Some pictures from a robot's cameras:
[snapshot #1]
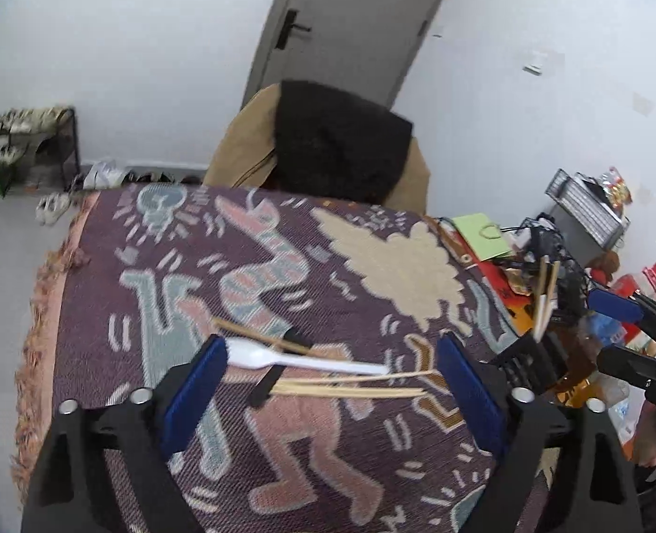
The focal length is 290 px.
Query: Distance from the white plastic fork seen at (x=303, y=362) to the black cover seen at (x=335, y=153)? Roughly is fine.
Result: 41 centimeters
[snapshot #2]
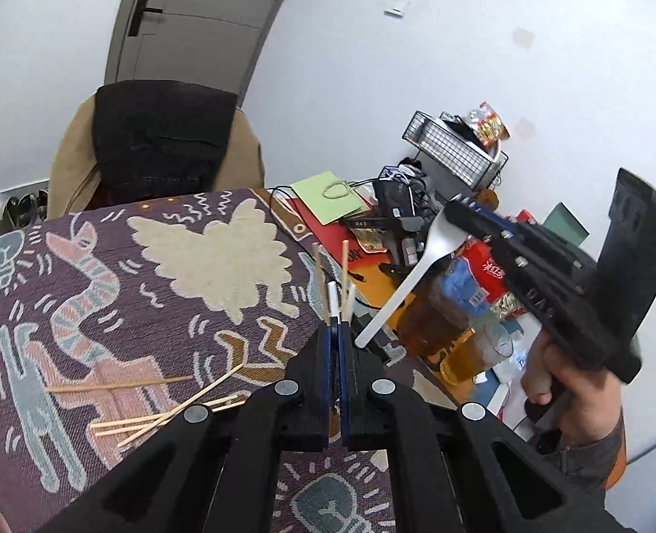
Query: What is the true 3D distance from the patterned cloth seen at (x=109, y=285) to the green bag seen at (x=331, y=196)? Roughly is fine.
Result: 50 centimeters
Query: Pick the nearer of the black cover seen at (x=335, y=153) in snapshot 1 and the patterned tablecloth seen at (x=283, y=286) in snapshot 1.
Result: the patterned tablecloth
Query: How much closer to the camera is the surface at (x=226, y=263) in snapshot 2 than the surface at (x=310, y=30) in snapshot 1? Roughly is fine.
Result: 70 centimeters
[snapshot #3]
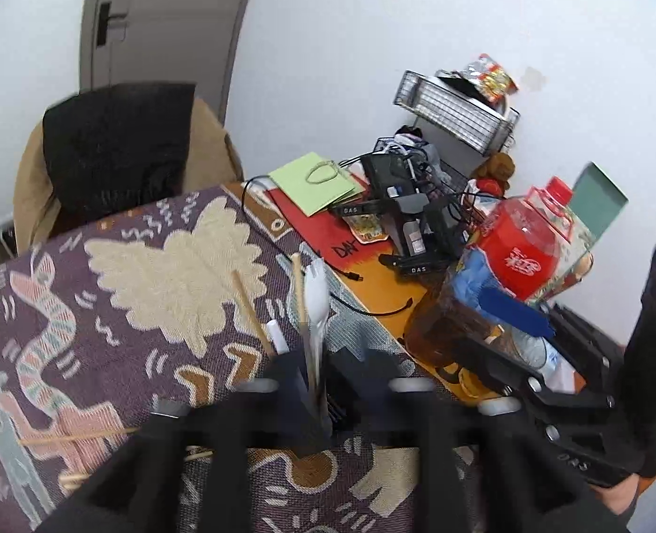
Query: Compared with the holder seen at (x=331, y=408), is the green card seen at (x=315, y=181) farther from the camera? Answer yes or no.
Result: yes
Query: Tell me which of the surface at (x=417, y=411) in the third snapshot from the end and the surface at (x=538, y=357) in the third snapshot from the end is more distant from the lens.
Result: the surface at (x=417, y=411) in the third snapshot from the end
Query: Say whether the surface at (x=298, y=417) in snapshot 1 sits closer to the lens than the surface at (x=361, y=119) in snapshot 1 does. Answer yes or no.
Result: yes
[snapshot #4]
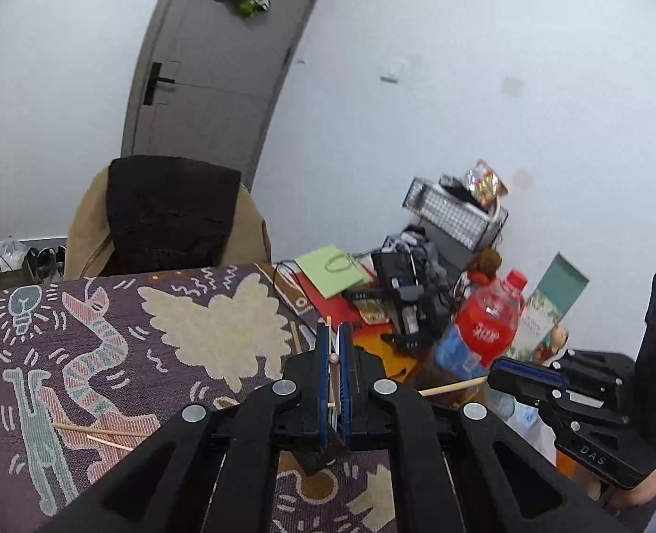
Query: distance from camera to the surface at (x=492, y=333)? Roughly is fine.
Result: 33 centimeters
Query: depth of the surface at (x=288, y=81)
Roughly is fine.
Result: 145 centimeters
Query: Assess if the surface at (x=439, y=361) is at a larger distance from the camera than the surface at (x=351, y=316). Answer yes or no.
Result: no
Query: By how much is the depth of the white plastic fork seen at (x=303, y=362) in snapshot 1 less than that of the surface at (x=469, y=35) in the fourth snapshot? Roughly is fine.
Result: 37 centimeters
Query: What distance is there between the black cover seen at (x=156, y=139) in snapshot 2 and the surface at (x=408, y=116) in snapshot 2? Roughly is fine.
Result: 77 centimeters
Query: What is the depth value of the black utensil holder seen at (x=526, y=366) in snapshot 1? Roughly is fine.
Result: 25 centimeters
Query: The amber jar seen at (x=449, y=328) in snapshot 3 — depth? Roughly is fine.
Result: 32 centimeters
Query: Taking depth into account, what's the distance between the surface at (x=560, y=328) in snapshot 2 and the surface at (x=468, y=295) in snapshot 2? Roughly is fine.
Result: 27 centimeters
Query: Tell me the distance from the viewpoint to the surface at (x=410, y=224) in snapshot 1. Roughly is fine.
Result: 56 centimeters
